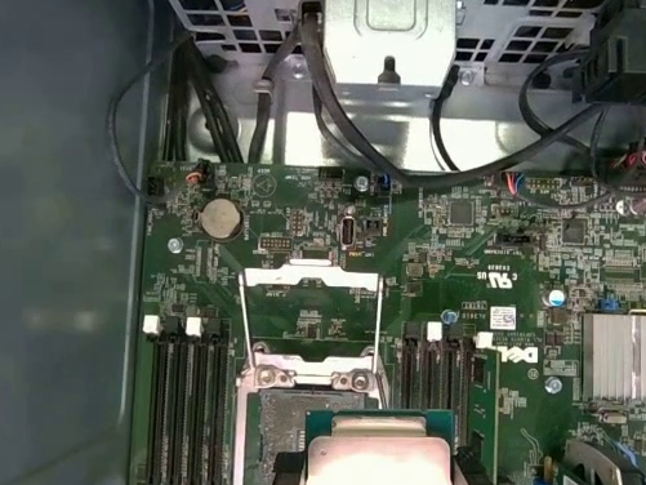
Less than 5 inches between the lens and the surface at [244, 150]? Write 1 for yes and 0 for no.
0
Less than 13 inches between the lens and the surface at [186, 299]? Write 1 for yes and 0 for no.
1
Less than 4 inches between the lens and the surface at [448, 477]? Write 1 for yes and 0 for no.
0
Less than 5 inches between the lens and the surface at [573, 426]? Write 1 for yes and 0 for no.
0
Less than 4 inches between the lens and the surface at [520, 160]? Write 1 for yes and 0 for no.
0
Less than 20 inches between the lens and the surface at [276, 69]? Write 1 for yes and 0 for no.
1
